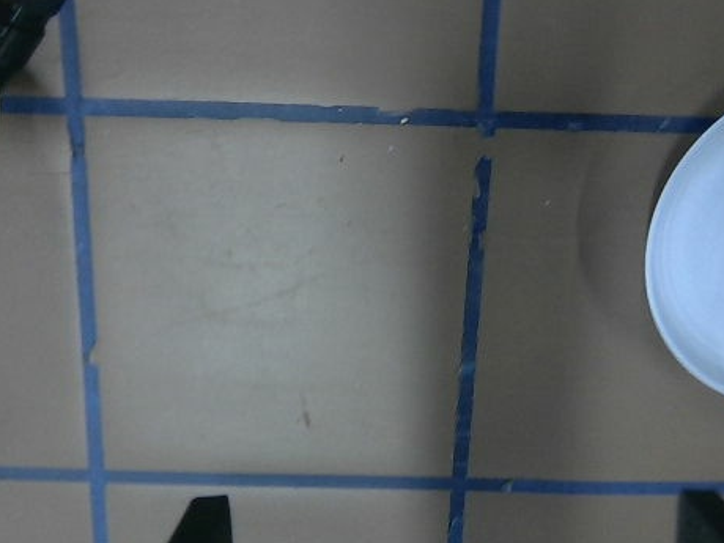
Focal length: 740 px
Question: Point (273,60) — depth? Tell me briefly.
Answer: Around 41.3 cm.

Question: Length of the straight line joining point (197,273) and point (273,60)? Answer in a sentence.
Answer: They're about 13.8 cm apart.

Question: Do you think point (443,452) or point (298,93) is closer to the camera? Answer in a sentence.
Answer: Point (298,93) is closer to the camera.

